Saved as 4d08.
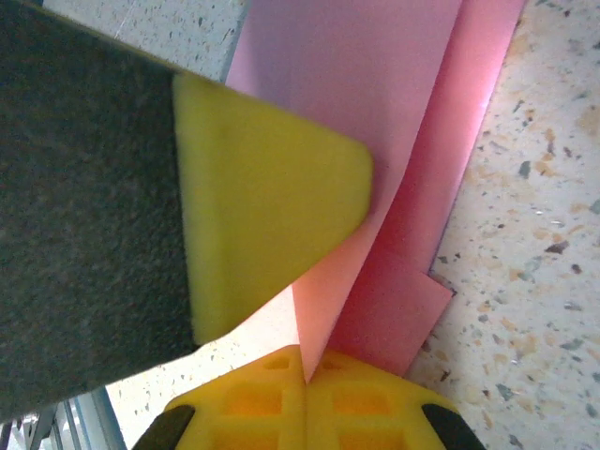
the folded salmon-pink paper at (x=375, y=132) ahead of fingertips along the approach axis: 17 mm
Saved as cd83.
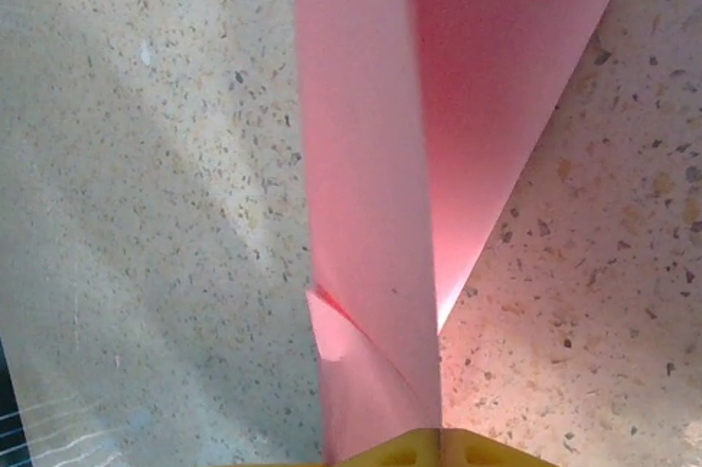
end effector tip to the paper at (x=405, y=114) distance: 81 mm
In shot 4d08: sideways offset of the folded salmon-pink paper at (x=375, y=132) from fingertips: 16 mm right
